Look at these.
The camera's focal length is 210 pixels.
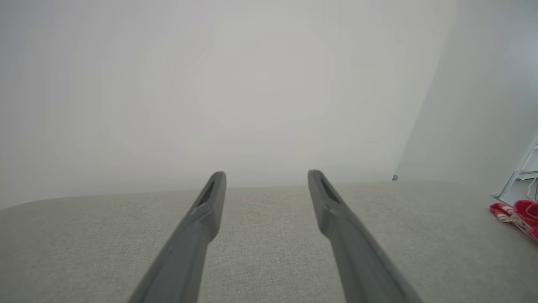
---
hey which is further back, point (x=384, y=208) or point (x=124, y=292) point (x=384, y=208)
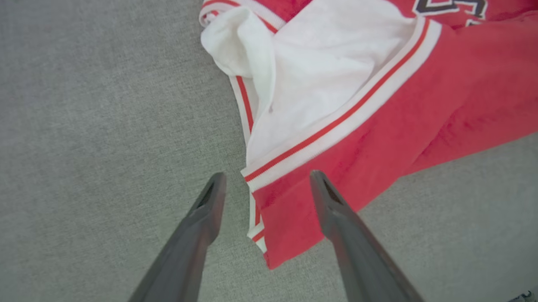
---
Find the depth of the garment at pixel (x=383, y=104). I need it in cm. 13.9
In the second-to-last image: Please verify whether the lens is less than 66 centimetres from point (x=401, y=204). Yes
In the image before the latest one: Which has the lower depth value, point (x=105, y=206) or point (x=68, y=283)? point (x=68, y=283)
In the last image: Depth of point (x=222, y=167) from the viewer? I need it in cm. 14.5
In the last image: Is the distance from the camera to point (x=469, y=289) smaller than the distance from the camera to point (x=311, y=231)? No
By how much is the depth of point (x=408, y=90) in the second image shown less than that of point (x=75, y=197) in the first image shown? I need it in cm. 20.8
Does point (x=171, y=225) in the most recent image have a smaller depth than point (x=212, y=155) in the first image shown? Yes
